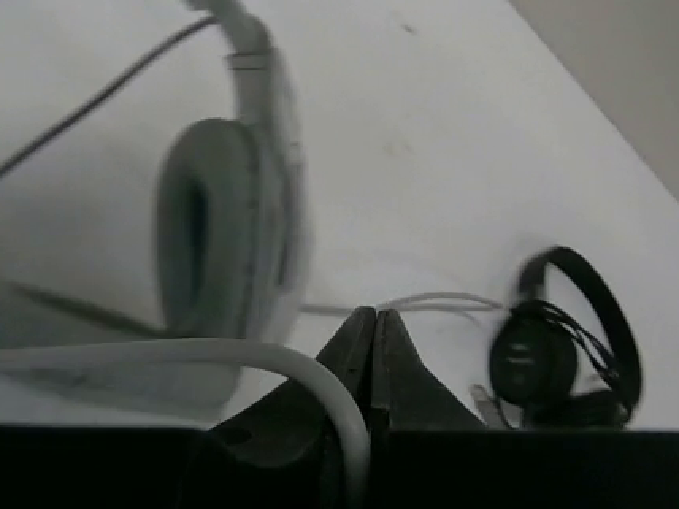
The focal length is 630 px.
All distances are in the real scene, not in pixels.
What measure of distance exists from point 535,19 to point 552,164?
0.524 ft

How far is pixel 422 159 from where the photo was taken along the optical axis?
51.2 centimetres

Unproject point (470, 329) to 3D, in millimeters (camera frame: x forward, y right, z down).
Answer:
(488, 104, 59)

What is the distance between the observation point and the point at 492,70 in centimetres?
58.5

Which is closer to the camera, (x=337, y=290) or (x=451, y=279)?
(x=337, y=290)

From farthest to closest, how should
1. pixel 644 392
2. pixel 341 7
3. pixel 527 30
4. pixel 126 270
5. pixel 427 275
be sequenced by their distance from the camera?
pixel 527 30, pixel 644 392, pixel 341 7, pixel 427 275, pixel 126 270

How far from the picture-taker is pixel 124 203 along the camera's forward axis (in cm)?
38.8

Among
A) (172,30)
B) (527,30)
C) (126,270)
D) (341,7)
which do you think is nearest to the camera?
(126,270)

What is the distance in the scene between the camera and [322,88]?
1.583 feet

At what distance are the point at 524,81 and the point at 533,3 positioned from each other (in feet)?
0.28

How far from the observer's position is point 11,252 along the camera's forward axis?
0.35 metres

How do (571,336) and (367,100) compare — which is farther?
(367,100)

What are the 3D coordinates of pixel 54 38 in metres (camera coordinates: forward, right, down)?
(0.395, -0.174, -0.132)

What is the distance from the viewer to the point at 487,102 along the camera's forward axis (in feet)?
1.87

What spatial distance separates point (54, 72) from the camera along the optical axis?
15.32 inches

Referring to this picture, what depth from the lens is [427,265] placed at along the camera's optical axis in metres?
0.48

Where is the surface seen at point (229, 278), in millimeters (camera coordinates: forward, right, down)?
(268, -46, 10)

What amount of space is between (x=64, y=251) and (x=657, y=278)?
55.5 centimetres

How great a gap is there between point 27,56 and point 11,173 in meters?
0.08

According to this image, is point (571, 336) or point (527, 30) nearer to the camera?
point (571, 336)

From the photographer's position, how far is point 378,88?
50.9cm

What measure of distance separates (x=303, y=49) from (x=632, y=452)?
19.07 inches

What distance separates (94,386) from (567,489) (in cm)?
34.8
